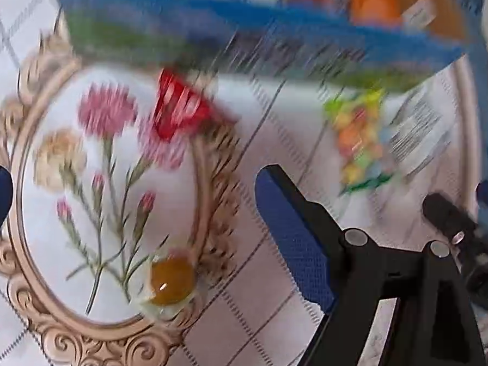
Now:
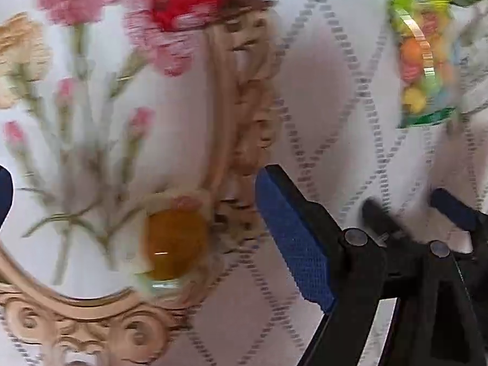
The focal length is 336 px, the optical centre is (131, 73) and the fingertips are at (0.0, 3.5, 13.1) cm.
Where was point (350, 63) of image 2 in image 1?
[294, 155]
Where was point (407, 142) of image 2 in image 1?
[352, 204]
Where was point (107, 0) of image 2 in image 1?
[126, 121]
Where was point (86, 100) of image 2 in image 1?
[112, 187]
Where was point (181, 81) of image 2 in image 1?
[175, 174]
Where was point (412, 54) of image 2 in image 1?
[348, 140]
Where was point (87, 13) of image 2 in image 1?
[113, 129]
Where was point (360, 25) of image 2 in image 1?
[301, 127]
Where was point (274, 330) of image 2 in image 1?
[247, 346]
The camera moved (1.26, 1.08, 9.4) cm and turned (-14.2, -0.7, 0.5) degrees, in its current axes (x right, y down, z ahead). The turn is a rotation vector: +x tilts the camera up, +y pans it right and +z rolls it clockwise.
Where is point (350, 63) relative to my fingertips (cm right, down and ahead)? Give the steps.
Same point in image 1: (294, 155)
Lens distortion: too large to triangulate
Depth by eye ~ 15.2 cm
Right of the camera ~ 11.7 cm
Down from the camera ~ -0.5 cm
Offset = (right, down, depth) - fingertips = (11.7, -0.5, 15.2) - (0.0, 3.5, 13.1) = (11.7, -4.0, 2.1) cm
Would closing now pinch that exact spot? no
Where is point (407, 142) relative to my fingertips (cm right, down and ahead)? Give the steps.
Same point in image 1: (352, 204)
Lens distortion: too large to triangulate
Depth by eye ~ 14.1 cm
Right of the camera ~ 15.8 cm
Down from the camera ~ 4.0 cm
Offset = (right, down, depth) - fingertips = (15.8, 4.0, 14.1) - (0.0, 3.5, 13.1) = (15.8, 0.5, 1.0) cm
Would closing now pinch that exact spot? no
